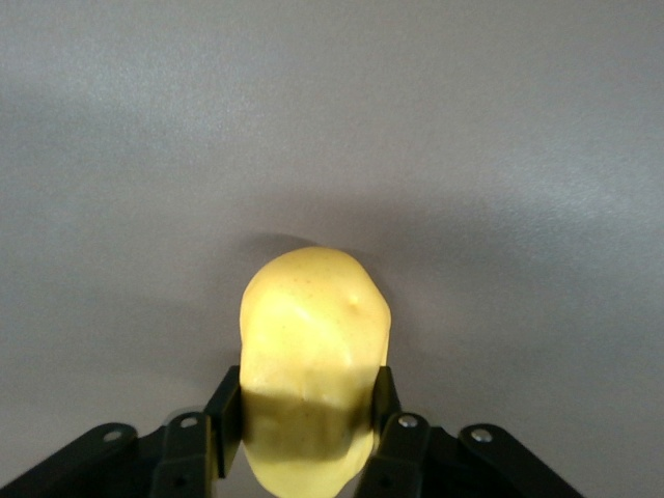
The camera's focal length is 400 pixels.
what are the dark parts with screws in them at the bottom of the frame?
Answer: gripper fingers
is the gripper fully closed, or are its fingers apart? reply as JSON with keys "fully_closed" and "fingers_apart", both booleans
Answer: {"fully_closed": false, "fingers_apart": true}
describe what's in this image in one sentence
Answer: Two black gripper fingers are holding a smooth, lumpy yellow object in front of a plain grey surface.
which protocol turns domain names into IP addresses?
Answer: DNS
Next, the distance between point (x=249, y=387) and the potato at pixel (x=315, y=342). (Unit: mm)
Answer: 30 mm
